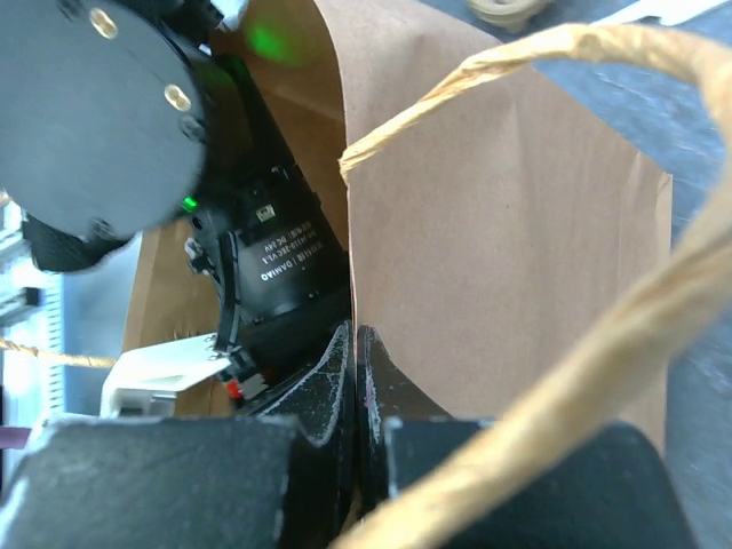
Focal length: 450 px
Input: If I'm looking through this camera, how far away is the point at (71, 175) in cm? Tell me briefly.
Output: 10.8 cm, roughly.
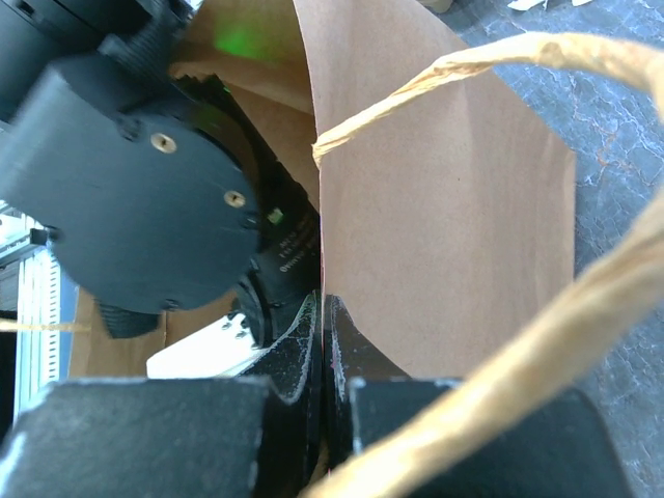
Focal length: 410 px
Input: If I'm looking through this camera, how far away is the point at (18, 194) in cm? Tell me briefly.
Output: 10.0 cm, roughly.
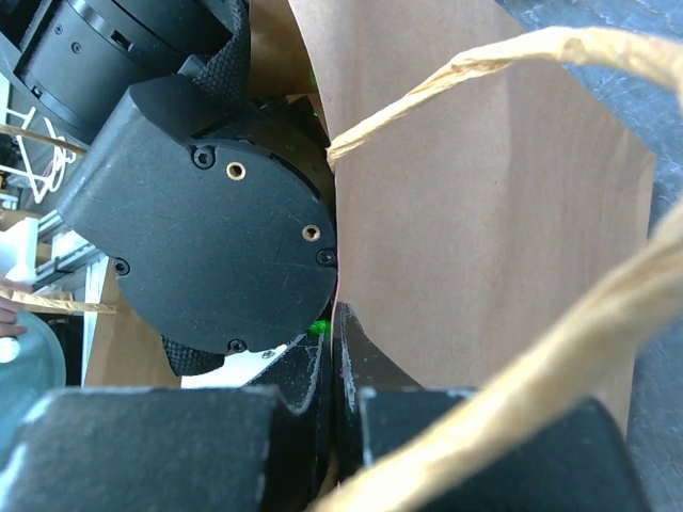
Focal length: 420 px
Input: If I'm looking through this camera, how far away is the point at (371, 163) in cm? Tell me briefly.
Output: 15.9 cm, roughly.
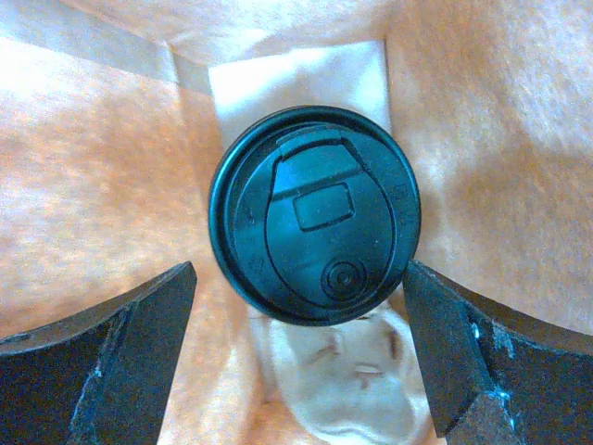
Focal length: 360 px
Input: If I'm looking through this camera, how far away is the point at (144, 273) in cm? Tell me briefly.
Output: 16.8 cm, roughly.
